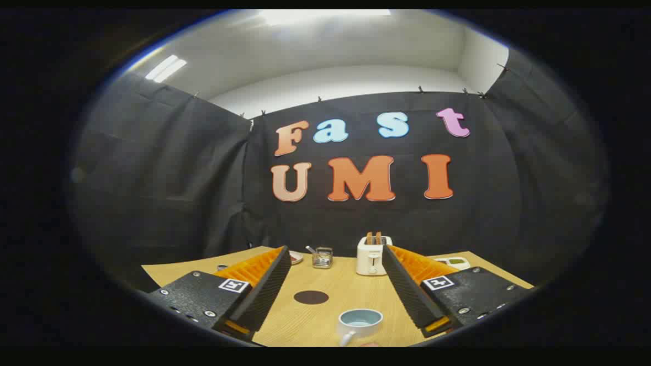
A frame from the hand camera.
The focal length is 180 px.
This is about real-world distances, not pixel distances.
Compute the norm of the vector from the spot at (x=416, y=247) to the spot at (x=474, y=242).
332 mm.
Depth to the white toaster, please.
547 mm.
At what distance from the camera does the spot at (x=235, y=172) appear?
1170 mm.
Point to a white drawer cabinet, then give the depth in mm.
Not in view.
